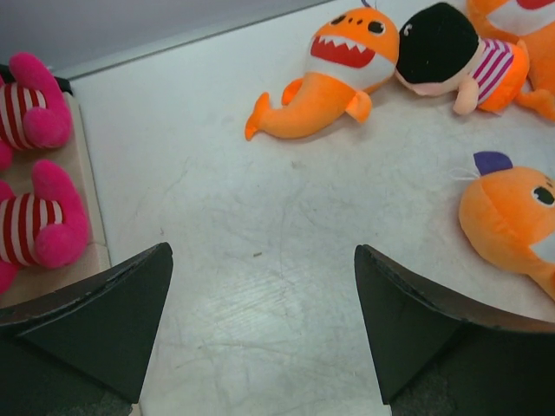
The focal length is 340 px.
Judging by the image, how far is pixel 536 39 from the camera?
448 mm

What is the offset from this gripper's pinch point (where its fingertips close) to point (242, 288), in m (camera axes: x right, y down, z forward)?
(-0.034, 0.072, 0.250)

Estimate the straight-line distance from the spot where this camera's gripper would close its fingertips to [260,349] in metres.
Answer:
0.26

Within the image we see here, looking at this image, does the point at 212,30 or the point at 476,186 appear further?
the point at 212,30

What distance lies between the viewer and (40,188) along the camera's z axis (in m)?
0.35

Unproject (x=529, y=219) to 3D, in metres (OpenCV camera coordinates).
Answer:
(0.243, 0.007, 0.322)

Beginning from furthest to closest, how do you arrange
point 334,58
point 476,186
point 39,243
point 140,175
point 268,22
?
point 268,22
point 140,175
point 334,58
point 476,186
point 39,243

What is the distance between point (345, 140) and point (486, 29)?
25.3cm

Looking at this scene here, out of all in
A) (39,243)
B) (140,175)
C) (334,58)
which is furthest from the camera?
(140,175)

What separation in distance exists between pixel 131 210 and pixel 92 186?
0.192 ft

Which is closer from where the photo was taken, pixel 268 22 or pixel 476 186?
pixel 476 186

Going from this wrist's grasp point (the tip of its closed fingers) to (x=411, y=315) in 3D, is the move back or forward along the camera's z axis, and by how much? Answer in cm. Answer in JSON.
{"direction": "back", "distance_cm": 6.1}

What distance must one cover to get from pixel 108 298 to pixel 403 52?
0.45m

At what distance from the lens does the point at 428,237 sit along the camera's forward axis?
0.41 meters

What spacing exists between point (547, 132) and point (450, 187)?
0.547ft

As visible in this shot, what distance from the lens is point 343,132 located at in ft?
1.53

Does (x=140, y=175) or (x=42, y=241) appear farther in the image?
(x=140, y=175)

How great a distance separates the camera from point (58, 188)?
1.169ft

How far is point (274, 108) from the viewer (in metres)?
0.48

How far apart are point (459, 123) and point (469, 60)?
0.270 feet

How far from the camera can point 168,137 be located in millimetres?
471

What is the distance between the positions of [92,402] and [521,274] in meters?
0.46

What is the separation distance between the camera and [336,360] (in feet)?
1.21

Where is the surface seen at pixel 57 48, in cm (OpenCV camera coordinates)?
(-33.0, -24.8, 51.0)

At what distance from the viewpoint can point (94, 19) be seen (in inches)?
19.27

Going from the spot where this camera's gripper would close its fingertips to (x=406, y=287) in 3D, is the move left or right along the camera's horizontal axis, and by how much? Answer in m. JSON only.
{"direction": "right", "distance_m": 0.041}

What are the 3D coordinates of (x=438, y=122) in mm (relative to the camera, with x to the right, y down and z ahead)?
(225, -123, 468)
